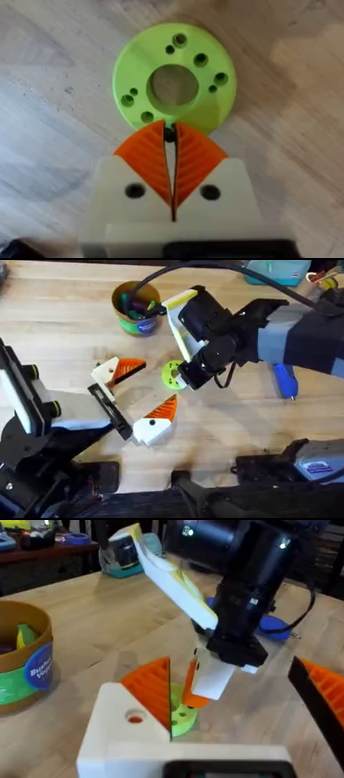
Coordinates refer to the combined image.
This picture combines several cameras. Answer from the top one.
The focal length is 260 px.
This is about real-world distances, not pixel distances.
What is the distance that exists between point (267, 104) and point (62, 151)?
0.19 m

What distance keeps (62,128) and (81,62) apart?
0.215 ft

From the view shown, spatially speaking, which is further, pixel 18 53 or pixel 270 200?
pixel 270 200

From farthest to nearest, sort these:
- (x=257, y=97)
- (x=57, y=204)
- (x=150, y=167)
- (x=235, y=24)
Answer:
(x=57, y=204) → (x=257, y=97) → (x=235, y=24) → (x=150, y=167)

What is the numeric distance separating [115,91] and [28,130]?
0.11 meters

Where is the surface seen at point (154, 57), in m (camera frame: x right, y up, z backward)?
(-0.012, 0.050, -0.183)

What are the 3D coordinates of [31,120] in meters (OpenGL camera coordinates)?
(-0.128, 0.007, -0.235)

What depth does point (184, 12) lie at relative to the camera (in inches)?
7.40

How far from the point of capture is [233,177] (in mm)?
130

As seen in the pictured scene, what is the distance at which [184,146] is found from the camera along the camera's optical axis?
0.16 meters

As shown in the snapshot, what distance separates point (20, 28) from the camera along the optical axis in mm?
202

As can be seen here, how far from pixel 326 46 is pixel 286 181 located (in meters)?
0.12

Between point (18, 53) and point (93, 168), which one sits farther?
point (93, 168)

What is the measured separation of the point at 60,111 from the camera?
0.749 feet

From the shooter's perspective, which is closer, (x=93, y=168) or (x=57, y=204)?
(x=93, y=168)

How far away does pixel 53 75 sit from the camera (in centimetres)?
21.5

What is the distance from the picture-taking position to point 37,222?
0.29 m

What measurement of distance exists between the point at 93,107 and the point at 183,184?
0.13 metres

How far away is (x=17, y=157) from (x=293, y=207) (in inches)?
10.58

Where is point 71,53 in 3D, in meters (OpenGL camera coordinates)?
(-0.080, 0.060, -0.207)

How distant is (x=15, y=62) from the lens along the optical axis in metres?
0.21

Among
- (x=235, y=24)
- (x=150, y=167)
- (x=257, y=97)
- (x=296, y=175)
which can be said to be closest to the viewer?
(x=150, y=167)

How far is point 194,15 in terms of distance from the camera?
189mm
